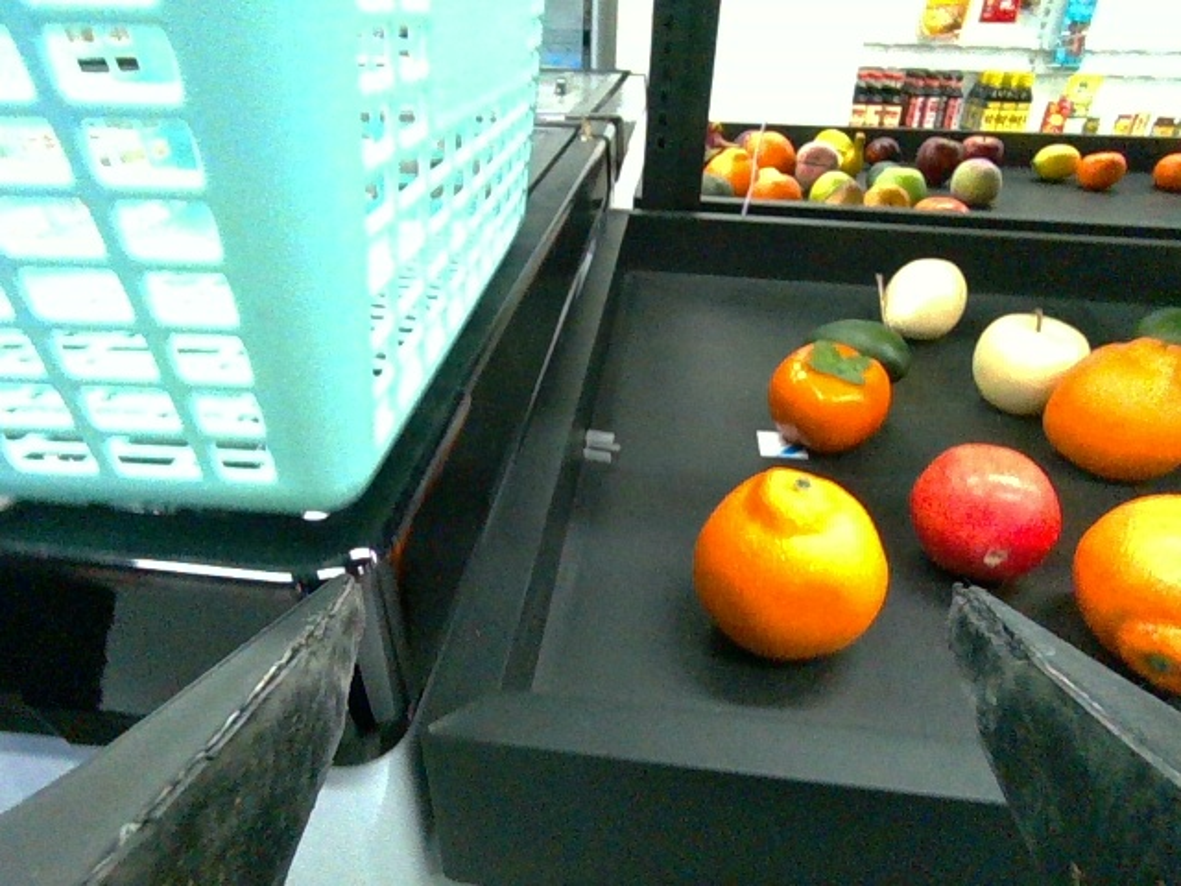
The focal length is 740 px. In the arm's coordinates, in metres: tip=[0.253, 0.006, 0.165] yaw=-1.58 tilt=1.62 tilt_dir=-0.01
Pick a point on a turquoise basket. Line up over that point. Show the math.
Turquoise basket: at (224, 239)
Where the gripper would land: below the image
Error right in the image ≈ -0.081 m
Error up in the image ≈ 0.065 m
Image right, in the arm's axes = (cos(yaw), sin(yaw)) = (cos(-1.58), sin(-1.58)) = (-0.009, -1.000)
Image up, in the arm's axes = (-sin(yaw), cos(yaw)) = (1.000, -0.009)
Move = error right * image right + error up * image up = -0.081 * (-0.009, -1.000) + 0.065 * (1.000, -0.009) = (0.066, 0.080) m
Goal = tip + move = (0.253, 0.006) + (0.066, 0.080) = (0.319, 0.086) m
Distance to move = sqrt(0.066^2 + 0.080^2) = 0.104 m
Lined up to begin with (within 0.02 m)? 0.104 >= 0.02, so no
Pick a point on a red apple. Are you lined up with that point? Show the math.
Red apple: at (986, 514)
Where the gripper would land: below the image
Error right in the image ≈ 0.210 m
Error up in the image ≈ 0.255 m
Image right, in the arm's axes = (cos(yaw), sin(yaw)) = (cos(-1.58), sin(-1.58)) = (-0.009, -1.000)
Image up, in the arm's axes = (-sin(yaw), cos(yaw)) = (1.000, -0.009)
Move = error right * image right + error up * image up = 0.210 * (-0.009, -1.000) + 0.255 * (1.000, -0.009) = (0.253, -0.212) m
Goal = tip + move = (0.253, 0.006) + (0.253, -0.212) = (0.506, -0.206) m
Distance to move = sqrt(0.253^2 + (-0.212)^2) = 0.330 m
Lined up (within 0.02 m)? 0.330 >= 0.02, so no
